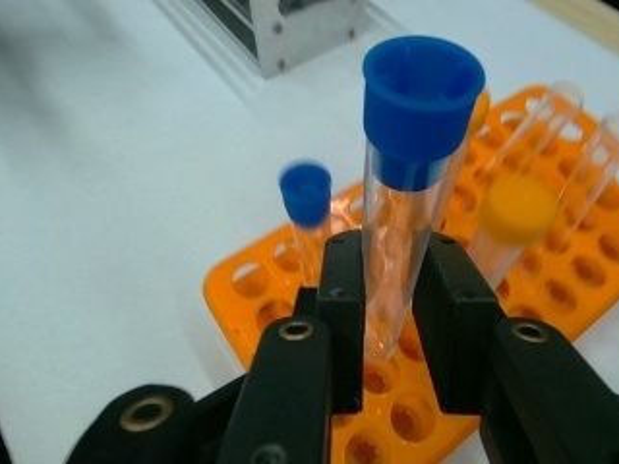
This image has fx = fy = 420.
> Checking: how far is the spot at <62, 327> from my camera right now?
around 9.5 inches
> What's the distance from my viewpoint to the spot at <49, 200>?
around 11.3 inches
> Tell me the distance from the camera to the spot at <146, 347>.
around 9.2 inches
